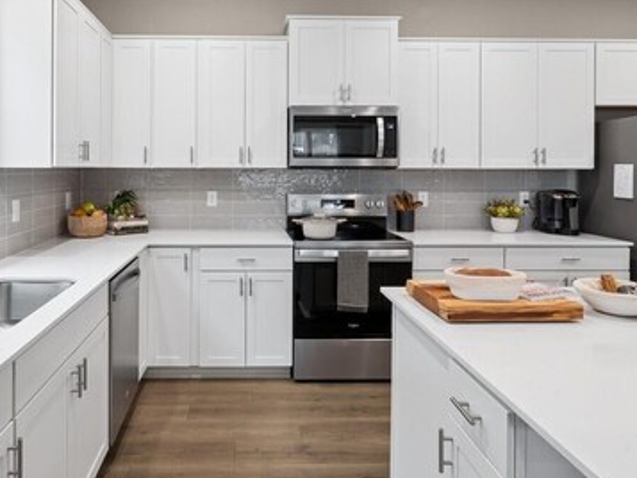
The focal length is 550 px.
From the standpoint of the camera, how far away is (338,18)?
3.56 metres

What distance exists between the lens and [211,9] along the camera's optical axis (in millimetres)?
3869

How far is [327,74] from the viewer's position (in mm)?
3606

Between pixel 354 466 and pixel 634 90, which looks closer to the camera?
pixel 354 466

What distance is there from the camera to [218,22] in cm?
389

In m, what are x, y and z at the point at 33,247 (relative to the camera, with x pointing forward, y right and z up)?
(3.00, -1.64, -0.04)

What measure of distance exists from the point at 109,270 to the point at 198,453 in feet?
3.23

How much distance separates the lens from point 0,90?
2.35m

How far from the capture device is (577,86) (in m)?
3.94

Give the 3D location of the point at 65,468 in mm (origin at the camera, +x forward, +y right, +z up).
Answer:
(1877, -866, -771)

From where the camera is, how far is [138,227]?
368 centimetres

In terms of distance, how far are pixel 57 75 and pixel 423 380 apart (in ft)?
6.78

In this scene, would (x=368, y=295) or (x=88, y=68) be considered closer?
(x=88, y=68)

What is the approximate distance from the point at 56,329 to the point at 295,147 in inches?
88.5

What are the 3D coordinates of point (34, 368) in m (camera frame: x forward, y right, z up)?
(1.55, -0.82, -0.37)

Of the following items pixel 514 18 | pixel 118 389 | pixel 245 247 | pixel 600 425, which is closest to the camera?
pixel 600 425

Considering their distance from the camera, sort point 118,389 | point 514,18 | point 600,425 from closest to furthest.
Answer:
point 600,425, point 118,389, point 514,18

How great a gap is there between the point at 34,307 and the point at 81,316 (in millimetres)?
346

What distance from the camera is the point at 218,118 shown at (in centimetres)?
364

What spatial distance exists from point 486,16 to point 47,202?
135 inches

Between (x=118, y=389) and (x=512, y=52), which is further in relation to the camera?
(x=512, y=52)

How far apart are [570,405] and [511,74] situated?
3228mm

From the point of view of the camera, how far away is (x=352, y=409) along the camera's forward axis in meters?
3.28
